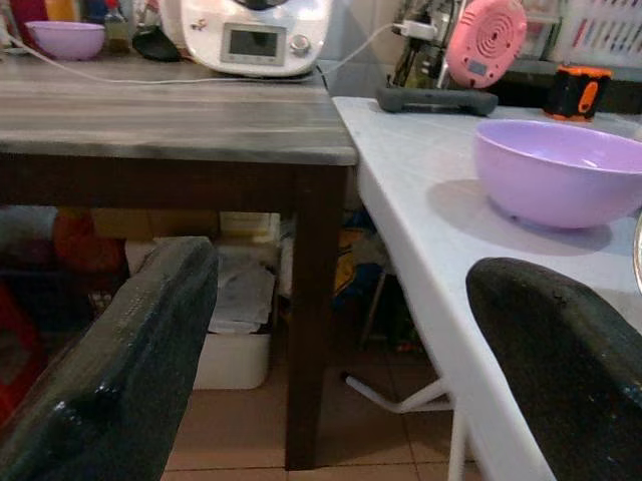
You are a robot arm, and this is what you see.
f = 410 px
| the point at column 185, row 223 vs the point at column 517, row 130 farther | point at column 185, row 223 |
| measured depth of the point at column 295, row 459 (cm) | 83.3 |
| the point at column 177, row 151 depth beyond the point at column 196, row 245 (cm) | 34.9 |
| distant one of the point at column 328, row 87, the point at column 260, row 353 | point at column 328, row 87 |
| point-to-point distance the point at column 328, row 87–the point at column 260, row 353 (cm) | 69.8 |
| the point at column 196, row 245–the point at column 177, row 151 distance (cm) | 38.5 |
